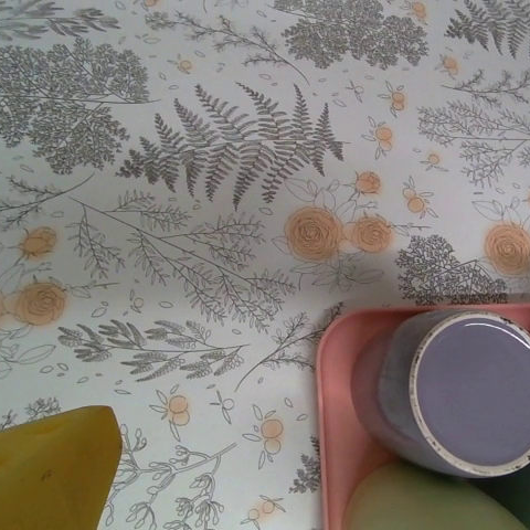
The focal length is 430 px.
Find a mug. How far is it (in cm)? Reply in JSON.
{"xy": [454, 389], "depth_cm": 19.5}
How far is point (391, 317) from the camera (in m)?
0.28
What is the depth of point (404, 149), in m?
0.33
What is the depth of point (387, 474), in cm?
24.9
